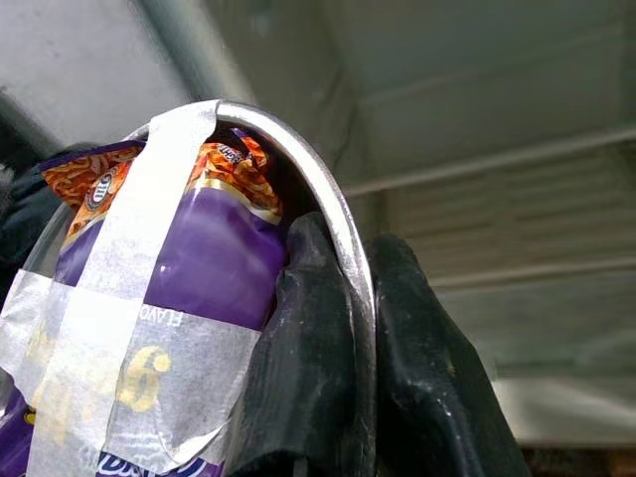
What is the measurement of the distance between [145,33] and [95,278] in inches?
8.24

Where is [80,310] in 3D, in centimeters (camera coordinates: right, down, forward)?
(-6.0, 2.0, 10.2)

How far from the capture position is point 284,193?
0.111 metres

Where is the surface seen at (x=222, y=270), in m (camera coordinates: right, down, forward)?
(-0.022, 0.009, 0.096)

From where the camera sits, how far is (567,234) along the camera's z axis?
1.494ft

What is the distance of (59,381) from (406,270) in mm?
89

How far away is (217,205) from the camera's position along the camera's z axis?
0.327ft

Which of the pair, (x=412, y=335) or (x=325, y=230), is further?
(x=325, y=230)

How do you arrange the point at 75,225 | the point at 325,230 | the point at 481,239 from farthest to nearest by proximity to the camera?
1. the point at 481,239
2. the point at 75,225
3. the point at 325,230

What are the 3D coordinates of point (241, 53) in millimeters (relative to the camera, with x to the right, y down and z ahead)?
(-54, -132, 293)

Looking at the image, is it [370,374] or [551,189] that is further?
[551,189]

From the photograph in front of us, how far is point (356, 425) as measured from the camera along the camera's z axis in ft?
0.201

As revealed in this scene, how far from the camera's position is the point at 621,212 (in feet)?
1.475

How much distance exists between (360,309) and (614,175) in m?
0.557

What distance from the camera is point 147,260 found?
0.098 m

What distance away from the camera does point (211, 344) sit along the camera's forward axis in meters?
0.092

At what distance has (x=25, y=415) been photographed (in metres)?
0.107

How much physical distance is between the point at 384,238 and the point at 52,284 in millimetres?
97

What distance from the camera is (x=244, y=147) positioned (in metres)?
0.110

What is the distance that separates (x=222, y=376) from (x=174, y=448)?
0.057ft

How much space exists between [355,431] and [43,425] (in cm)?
8.5

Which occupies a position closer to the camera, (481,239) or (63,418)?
(63,418)

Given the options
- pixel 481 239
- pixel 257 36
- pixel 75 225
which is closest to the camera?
pixel 75 225
